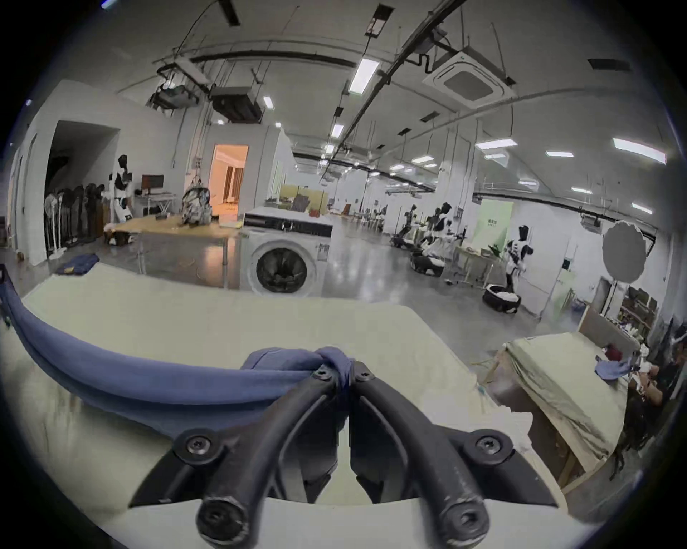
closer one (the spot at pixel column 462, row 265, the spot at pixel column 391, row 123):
The spot at pixel column 462, row 265
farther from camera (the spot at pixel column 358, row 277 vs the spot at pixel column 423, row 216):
The spot at pixel column 423, row 216
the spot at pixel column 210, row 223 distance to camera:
3.8 ft
